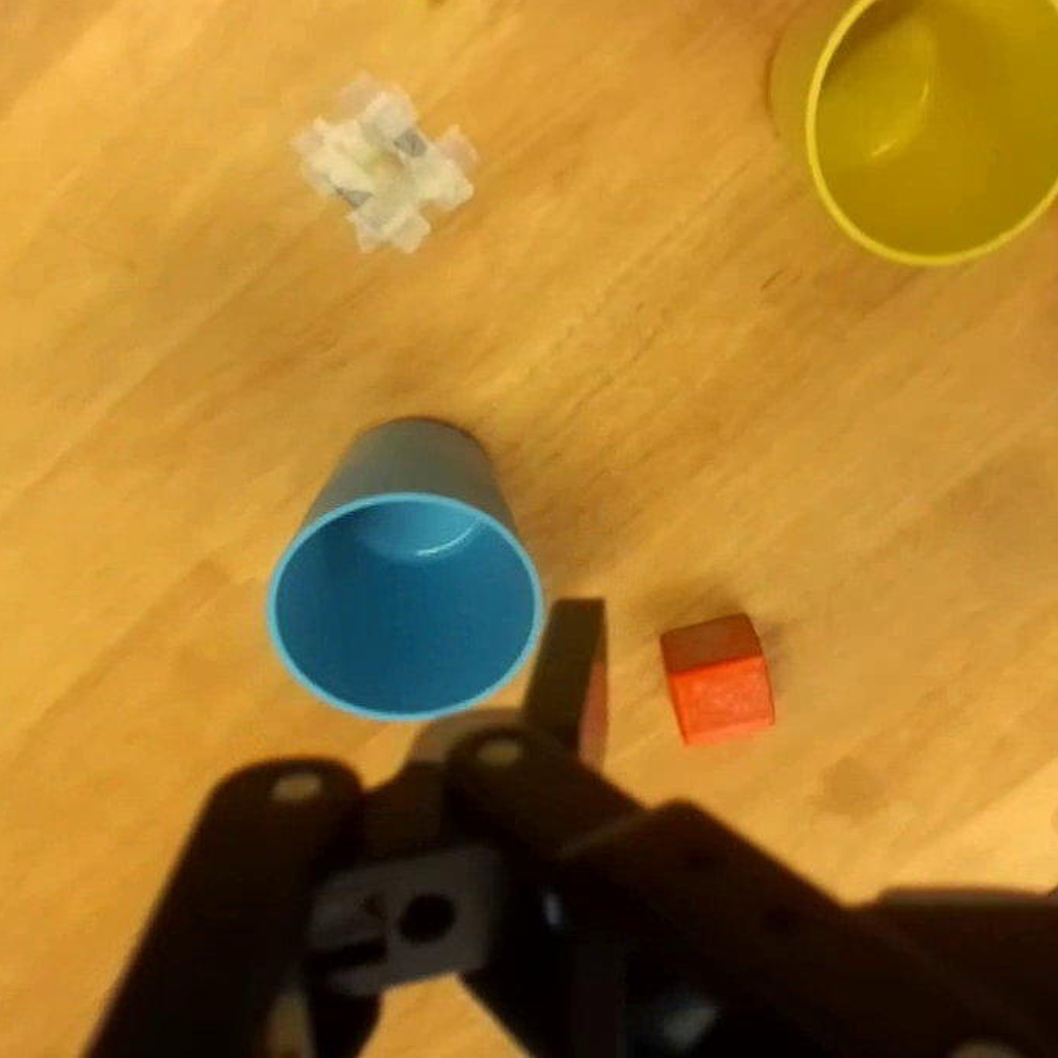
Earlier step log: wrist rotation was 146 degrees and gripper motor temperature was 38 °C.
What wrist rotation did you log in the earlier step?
146 degrees
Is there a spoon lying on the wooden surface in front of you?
No, there is no spoon on the surface.
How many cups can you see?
You can see two cups.
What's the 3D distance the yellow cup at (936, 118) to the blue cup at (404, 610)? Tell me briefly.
roughly 23.9 centimetres
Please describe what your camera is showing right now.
My dark gripper is above a light wooden surface that holds a blue cup, a yellow cup partly out of view, a small red block and a patch of whitish tape-like pieces.
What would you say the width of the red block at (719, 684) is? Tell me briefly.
About 3.8 centimetres across.
